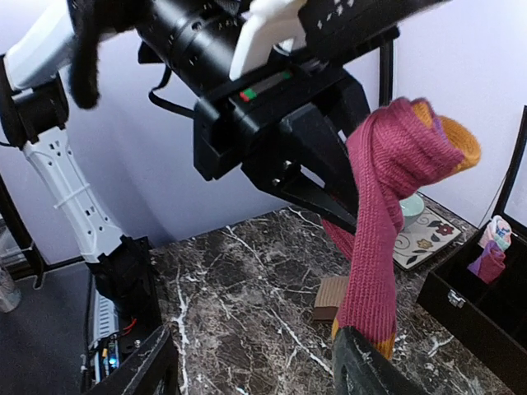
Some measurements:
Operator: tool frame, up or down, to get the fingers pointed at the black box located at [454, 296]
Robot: down
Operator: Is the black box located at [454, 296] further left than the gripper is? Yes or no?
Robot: no
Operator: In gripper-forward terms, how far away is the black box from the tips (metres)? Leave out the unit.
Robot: 0.17
